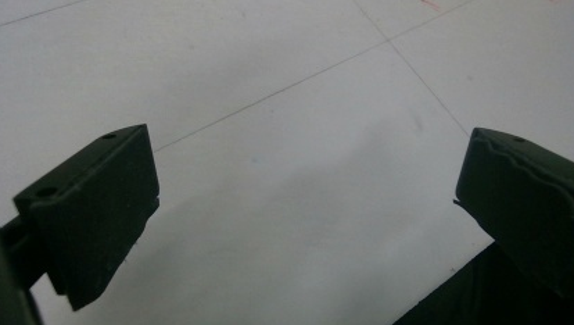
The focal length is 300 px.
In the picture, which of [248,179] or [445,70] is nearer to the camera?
[248,179]

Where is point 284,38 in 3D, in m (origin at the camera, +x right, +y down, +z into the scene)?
(-0.001, -0.064, 0.156)

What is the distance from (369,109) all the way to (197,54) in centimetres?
8.8

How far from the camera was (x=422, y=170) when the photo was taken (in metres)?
0.138

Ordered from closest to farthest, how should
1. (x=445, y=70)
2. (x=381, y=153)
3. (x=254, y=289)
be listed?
(x=254, y=289) → (x=381, y=153) → (x=445, y=70)

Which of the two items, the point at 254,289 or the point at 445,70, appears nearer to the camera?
the point at 254,289

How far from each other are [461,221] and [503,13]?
5.40 inches

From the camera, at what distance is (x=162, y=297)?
0.109 m

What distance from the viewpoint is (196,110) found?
136 millimetres

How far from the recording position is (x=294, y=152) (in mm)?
134

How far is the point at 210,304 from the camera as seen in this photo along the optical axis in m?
0.109

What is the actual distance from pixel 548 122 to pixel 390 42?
9.2 cm

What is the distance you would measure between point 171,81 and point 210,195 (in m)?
0.058

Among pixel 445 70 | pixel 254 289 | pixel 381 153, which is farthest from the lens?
pixel 445 70

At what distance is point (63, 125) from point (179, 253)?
7.5cm

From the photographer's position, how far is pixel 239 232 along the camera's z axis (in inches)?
4.71

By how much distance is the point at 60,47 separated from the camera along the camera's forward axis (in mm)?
141

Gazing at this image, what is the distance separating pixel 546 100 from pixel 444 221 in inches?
3.82

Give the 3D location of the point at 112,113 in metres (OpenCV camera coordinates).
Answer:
(-0.076, -0.022, 0.132)

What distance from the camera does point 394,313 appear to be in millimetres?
115

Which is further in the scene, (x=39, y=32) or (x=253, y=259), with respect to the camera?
(x=39, y=32)

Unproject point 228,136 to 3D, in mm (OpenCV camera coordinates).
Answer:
(-26, -11, 133)

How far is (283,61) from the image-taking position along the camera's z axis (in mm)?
151
